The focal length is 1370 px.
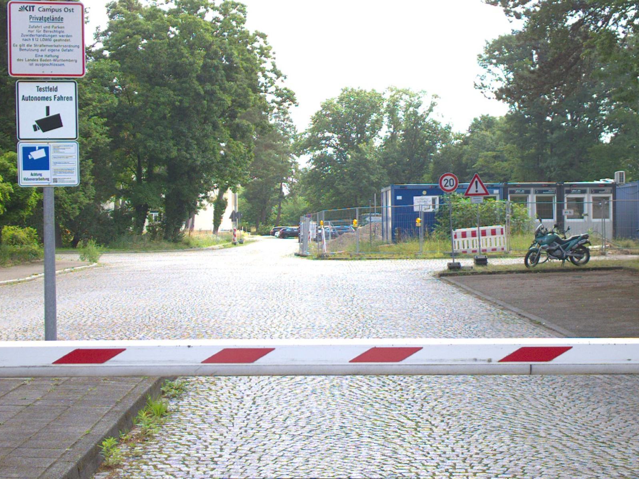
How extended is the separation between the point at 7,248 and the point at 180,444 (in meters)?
40.8

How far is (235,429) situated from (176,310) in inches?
508

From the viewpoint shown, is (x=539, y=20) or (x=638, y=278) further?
(x=539, y=20)

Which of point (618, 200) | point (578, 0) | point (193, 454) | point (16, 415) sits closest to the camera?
point (193, 454)

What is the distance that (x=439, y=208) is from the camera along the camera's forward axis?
56277 mm

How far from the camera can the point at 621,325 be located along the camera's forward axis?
21.4 meters

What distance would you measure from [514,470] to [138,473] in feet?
7.72

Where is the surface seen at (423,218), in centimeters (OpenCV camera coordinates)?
(449, -92, 5927)

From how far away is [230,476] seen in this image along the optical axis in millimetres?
8456

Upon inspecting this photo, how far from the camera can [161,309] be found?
23.3 meters

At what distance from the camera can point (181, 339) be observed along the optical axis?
17.7 meters

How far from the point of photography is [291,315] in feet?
74.7

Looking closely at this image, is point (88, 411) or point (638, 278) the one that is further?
point (638, 278)

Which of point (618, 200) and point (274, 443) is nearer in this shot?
point (274, 443)

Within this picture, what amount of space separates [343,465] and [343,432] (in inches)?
49.7

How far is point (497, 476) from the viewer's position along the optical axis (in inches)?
332

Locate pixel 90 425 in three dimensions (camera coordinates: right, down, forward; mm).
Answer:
(-1561, 1263, 9337)

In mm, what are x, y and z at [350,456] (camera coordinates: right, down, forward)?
(211, 1467, 9307)

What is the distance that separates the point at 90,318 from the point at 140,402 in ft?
35.7

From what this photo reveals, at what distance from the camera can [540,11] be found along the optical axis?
4411cm

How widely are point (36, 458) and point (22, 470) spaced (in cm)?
29

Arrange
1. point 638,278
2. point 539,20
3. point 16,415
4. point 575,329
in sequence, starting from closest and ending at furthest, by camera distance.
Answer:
point 16,415, point 575,329, point 638,278, point 539,20

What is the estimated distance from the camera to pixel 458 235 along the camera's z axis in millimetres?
56780
